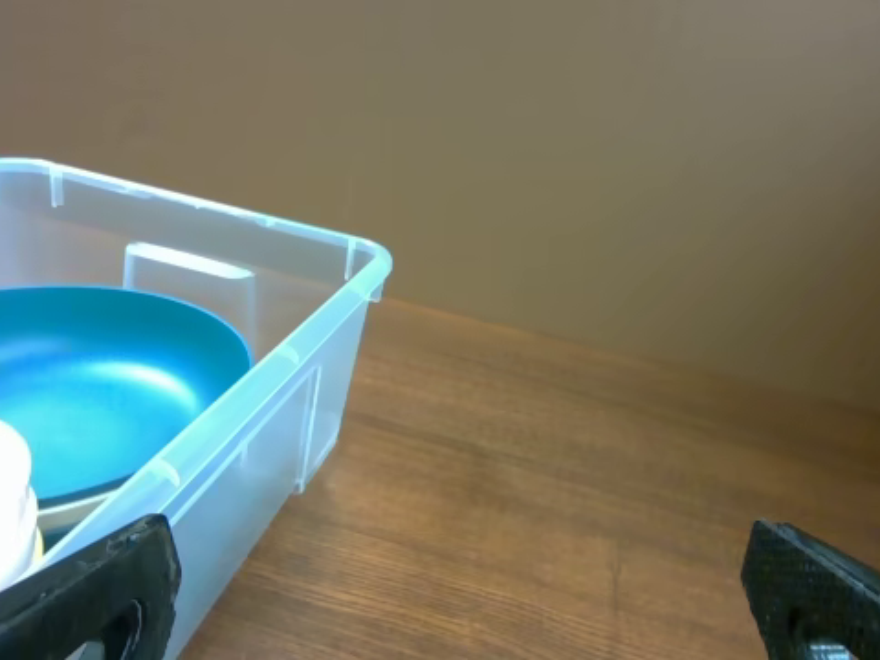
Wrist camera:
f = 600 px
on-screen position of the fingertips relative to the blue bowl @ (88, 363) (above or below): Below
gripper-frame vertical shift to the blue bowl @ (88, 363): Down 10.3 centimeters
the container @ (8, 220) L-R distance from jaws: Left 31.1 centimeters
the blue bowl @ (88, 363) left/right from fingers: Left 24.5 centimeters
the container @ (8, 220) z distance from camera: 38.8 centimeters
